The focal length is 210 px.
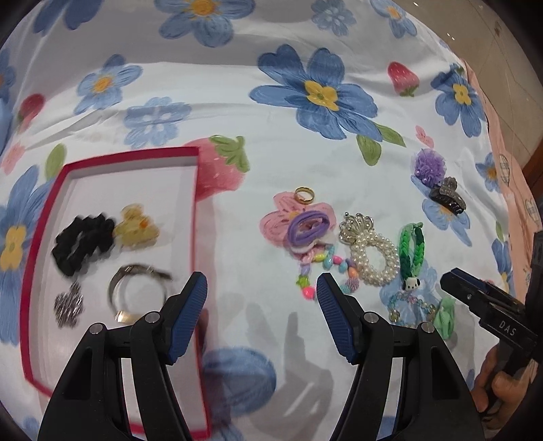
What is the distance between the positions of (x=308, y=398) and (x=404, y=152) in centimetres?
41.4

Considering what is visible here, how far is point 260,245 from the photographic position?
19.5 cm

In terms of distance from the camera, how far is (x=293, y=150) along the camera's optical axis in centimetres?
26.4

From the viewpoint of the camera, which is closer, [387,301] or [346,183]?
[387,301]

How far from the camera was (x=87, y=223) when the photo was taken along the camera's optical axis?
0.163 meters

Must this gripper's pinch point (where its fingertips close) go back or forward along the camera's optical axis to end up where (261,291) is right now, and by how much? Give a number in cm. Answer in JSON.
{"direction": "forward", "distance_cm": 4.2}

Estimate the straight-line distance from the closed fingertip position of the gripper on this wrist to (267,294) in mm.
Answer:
49

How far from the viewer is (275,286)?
177mm

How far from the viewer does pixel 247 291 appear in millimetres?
171

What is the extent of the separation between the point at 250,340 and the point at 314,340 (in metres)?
0.054

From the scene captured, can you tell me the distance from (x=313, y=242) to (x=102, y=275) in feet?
0.700

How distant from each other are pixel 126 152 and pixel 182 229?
128 millimetres

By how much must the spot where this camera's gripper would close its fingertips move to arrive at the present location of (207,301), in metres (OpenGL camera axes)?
(-0.045, -0.031, -0.032)

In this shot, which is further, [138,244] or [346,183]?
[346,183]

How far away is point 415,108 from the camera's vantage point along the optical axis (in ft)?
1.292

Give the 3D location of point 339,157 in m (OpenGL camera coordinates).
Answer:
(0.109, 0.092, -0.269)

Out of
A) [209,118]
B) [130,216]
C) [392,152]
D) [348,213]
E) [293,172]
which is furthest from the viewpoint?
[392,152]

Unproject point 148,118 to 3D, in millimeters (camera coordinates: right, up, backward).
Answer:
(-176, 162, -261)

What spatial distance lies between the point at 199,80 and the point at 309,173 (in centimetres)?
25.6

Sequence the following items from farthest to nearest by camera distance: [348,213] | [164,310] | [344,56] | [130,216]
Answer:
[344,56] > [348,213] > [130,216] > [164,310]

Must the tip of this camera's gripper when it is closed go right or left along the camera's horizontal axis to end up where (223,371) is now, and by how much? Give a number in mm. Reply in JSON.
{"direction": "left", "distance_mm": 30}

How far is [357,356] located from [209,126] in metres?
0.302

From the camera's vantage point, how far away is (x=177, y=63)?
0.277 meters

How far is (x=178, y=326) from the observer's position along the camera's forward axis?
0.240ft

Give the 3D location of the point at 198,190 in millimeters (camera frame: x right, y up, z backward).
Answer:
(-70, 36, -221)

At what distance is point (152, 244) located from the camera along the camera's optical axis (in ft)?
0.606
